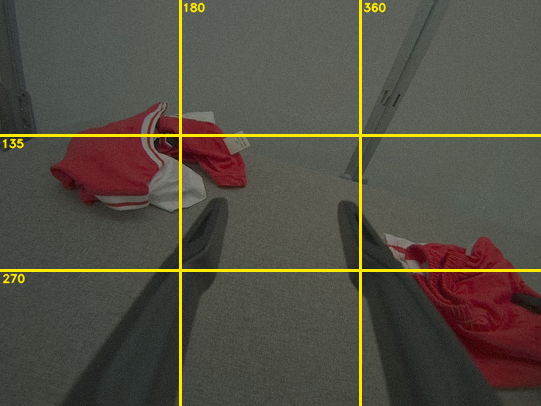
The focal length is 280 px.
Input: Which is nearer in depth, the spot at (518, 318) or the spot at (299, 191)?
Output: The spot at (518, 318).
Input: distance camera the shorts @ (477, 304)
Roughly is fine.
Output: 0.26 meters.
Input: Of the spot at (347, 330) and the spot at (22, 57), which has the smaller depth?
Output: The spot at (347, 330).
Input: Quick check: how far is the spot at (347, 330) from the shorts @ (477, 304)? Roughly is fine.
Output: 0.13 meters.
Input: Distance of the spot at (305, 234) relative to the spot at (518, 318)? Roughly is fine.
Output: 0.22 meters.
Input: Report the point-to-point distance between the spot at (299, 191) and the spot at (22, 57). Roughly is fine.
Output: 0.81 meters.
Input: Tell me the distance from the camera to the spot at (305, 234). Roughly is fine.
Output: 0.33 meters.
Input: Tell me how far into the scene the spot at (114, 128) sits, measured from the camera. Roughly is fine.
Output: 0.33 meters.
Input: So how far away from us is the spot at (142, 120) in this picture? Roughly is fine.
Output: 0.36 meters.
